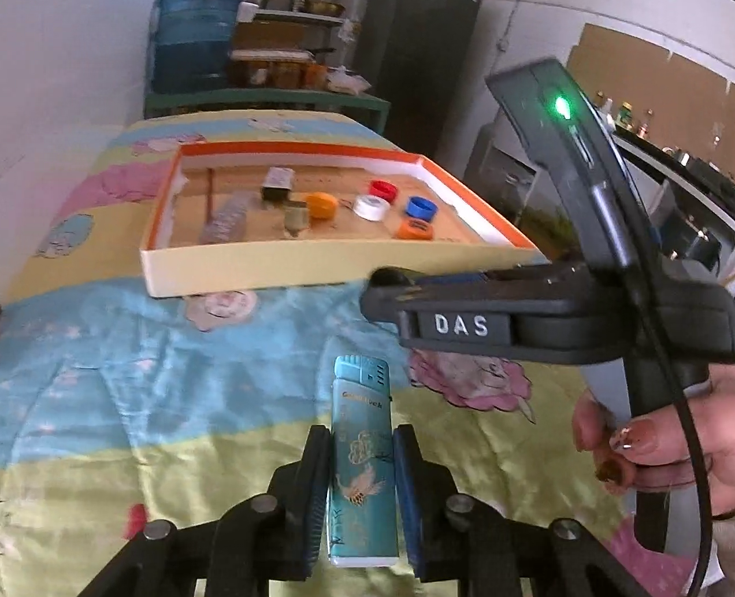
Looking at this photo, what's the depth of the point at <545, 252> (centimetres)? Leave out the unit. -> 129.7
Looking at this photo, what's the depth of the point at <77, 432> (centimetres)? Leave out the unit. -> 10.9
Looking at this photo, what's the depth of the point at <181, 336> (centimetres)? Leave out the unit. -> 16.7
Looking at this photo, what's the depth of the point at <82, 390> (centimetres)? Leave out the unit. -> 12.6
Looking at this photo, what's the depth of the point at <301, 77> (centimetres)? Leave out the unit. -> 101.8
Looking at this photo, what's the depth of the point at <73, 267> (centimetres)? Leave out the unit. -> 18.9
